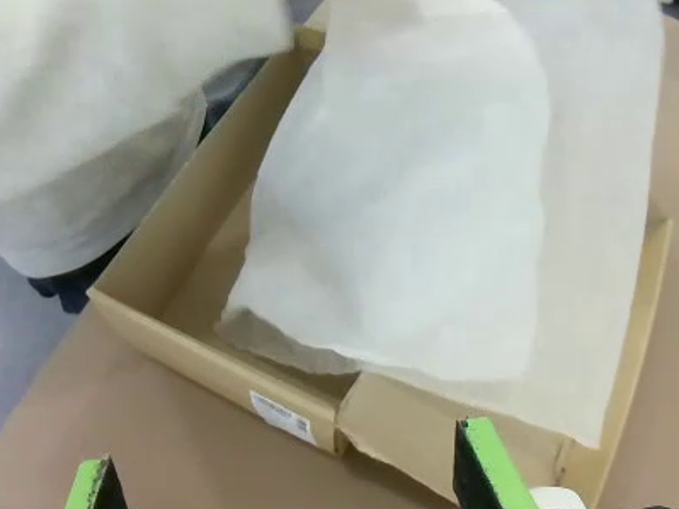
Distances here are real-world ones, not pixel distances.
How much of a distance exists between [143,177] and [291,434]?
1.339 ft

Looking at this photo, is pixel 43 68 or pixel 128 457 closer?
pixel 43 68

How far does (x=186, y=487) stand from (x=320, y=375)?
151 mm

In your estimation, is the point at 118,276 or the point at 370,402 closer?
the point at 370,402

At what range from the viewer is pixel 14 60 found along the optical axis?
22.0 centimetres

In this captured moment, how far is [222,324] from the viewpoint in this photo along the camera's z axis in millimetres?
503

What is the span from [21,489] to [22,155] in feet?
1.208

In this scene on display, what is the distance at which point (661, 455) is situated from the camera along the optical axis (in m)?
0.482

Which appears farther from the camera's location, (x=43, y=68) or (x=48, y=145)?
(x=48, y=145)

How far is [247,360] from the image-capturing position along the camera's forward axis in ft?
1.754

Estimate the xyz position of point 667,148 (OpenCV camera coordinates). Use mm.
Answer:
(387, -121, 650)

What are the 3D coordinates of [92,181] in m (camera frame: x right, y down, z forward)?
(-0.281, -0.084, 0.665)

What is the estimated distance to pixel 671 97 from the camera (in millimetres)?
690

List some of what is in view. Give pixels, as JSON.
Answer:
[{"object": "tissue paper", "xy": [412, 208]}, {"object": "box", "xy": [157, 303]}]

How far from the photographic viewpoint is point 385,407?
15.86 inches

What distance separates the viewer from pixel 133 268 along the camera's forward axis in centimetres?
48.6

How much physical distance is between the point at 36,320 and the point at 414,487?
1.435m

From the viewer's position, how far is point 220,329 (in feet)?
1.689
